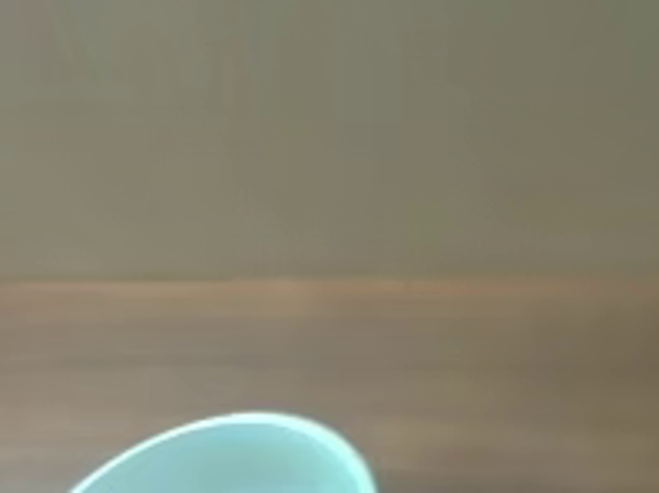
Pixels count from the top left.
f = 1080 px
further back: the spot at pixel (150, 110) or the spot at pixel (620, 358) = the spot at pixel (150, 110)
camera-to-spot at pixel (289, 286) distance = 30.9 inches
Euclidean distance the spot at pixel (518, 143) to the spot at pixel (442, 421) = 6.8 inches
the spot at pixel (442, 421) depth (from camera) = 24.4 inches
